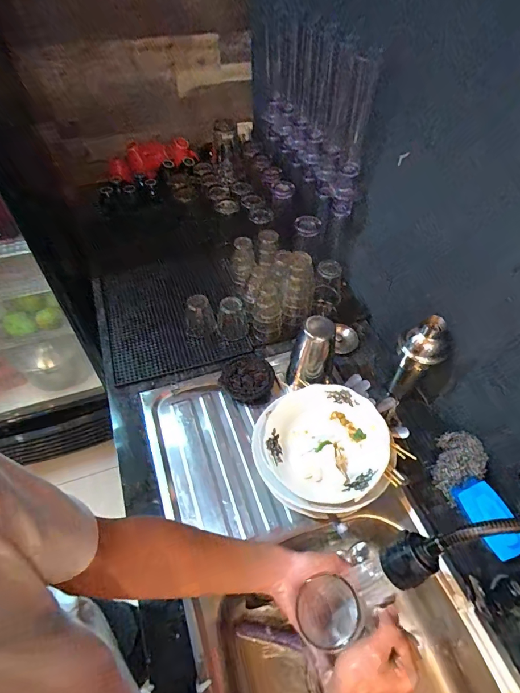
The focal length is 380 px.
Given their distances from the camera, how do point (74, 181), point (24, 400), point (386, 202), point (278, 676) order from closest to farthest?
1. point (278, 676)
2. point (386, 202)
3. point (74, 181)
4. point (24, 400)

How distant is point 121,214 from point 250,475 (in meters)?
0.92

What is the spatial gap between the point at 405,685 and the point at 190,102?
1.61 meters

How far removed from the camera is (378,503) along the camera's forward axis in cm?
62.9

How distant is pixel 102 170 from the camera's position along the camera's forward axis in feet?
3.81

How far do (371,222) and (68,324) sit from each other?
888mm

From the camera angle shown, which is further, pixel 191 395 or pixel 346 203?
pixel 346 203

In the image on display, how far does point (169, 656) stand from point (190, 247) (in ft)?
3.00

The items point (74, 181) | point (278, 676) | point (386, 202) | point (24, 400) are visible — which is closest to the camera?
point (278, 676)

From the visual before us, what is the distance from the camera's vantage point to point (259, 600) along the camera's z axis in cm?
63.5

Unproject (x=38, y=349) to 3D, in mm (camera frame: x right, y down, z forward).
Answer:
(-733, 10, 1257)

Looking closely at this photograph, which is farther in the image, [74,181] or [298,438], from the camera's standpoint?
[74,181]

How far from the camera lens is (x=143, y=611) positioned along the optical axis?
534mm

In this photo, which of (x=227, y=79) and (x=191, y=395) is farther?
(x=227, y=79)

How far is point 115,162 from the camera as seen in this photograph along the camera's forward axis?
45.47 inches

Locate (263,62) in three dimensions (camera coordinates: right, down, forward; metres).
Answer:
(0.010, -0.787, 1.052)

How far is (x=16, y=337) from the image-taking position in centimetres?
112.1

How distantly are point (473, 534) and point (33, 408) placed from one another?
1388mm

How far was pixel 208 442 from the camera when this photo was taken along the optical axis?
0.71 metres

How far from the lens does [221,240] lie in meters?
1.06

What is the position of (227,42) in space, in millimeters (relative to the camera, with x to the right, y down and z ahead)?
(-106, -986, 1232)

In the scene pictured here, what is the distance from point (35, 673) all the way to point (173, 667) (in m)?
0.29

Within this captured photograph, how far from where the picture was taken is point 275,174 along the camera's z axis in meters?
1.01
